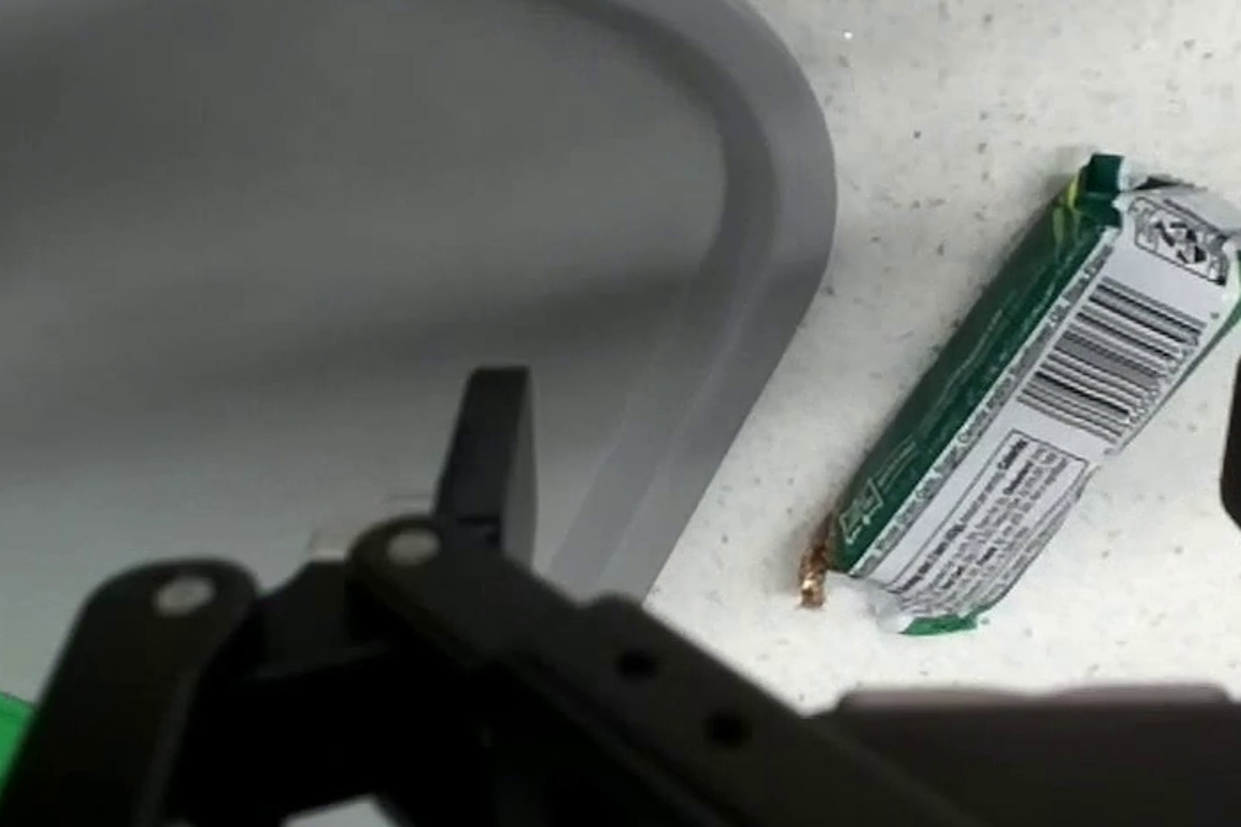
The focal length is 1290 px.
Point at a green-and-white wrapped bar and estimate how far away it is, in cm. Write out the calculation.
Location: (1034, 406)
Endpoints: (865, 590), (1205, 190)
Span in pixels = √((1205 − 865)² + (590 − 190)²) = 525 px
Physical span ≈ 11.3 cm
Depth = focal length × physical span ÷ span in pixels = 1290 × 11.3 ÷ 525 = 27.8 cm
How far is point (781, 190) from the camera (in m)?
0.24
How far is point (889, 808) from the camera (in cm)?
7.5
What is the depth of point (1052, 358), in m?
0.26
